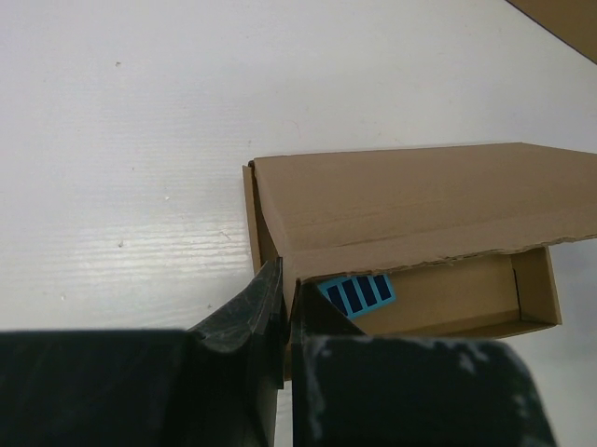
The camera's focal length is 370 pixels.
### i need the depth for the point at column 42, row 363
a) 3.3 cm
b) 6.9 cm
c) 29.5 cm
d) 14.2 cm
a

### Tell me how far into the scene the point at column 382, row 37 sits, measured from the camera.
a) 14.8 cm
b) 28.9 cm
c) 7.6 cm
b

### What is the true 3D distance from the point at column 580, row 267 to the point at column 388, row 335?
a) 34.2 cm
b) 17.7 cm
b

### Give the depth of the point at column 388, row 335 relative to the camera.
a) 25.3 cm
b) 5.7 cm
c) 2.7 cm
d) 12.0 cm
a

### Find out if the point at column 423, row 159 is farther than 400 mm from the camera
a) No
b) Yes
a

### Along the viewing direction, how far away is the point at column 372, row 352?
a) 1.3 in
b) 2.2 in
a

